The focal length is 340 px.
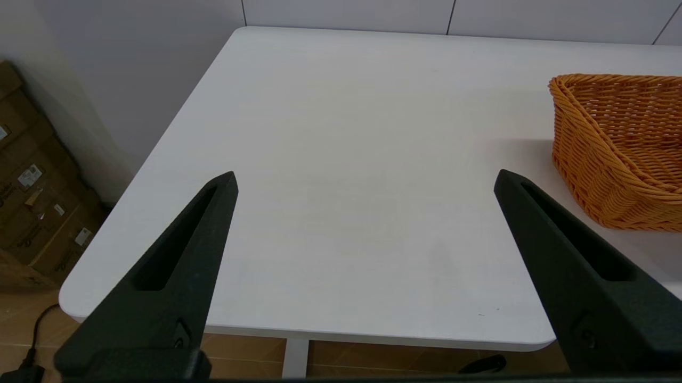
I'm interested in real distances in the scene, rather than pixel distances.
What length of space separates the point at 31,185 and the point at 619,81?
4.286ft

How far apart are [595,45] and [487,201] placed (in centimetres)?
56.6

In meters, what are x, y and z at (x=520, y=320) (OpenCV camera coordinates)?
(0.146, 0.104, 0.286)

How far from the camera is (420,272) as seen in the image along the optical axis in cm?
31.2

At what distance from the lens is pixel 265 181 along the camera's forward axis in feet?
1.25

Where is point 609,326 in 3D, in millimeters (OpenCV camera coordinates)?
(55, 27, 71)

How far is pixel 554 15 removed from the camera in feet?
2.17

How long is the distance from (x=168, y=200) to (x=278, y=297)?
0.540ft

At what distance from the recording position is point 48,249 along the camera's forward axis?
1.03 m

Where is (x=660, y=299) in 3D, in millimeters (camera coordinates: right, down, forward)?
(64, 21, 70)

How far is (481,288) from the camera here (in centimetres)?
30.4

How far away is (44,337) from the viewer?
0.99 metres

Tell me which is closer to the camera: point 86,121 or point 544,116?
point 544,116

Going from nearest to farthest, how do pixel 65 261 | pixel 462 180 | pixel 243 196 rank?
1. pixel 243 196
2. pixel 462 180
3. pixel 65 261

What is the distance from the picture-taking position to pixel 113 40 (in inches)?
28.58

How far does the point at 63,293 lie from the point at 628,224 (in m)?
0.51

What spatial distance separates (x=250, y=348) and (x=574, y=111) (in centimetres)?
92.5

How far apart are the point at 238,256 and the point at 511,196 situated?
258mm

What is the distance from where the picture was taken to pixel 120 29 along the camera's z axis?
0.71m

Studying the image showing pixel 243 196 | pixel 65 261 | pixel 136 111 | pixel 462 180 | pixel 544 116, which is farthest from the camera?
pixel 65 261

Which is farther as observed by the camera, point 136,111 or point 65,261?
point 65,261

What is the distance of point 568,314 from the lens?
8.3 centimetres
